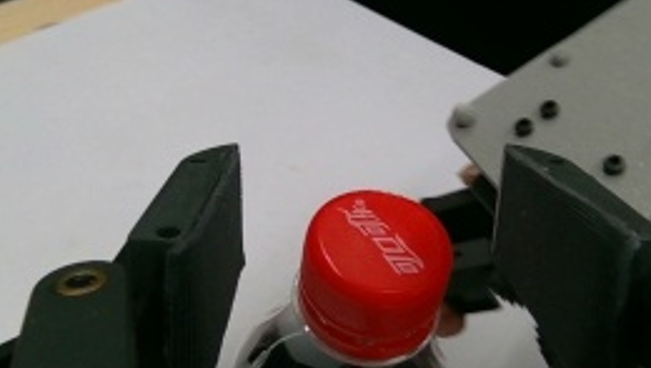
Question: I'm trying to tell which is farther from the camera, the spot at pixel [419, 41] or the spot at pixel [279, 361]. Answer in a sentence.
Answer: In terms of distance to the camera, between the spot at pixel [419, 41] and the spot at pixel [279, 361] the larger belongs to the spot at pixel [419, 41].

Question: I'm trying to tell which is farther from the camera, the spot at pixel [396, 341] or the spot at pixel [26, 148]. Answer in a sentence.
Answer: In terms of distance to the camera, between the spot at pixel [396, 341] and the spot at pixel [26, 148] the larger belongs to the spot at pixel [26, 148].

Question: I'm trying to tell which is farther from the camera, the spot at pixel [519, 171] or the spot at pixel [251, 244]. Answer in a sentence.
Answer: In terms of distance to the camera, between the spot at pixel [519, 171] and the spot at pixel [251, 244] the larger belongs to the spot at pixel [251, 244].

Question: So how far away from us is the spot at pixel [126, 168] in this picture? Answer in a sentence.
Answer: As far as I can tell, the spot at pixel [126, 168] is 37.9 centimetres from the camera.

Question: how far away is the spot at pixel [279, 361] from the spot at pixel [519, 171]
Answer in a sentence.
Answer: The distance from the spot at pixel [519, 171] to the spot at pixel [279, 361] is 7.7 centimetres.

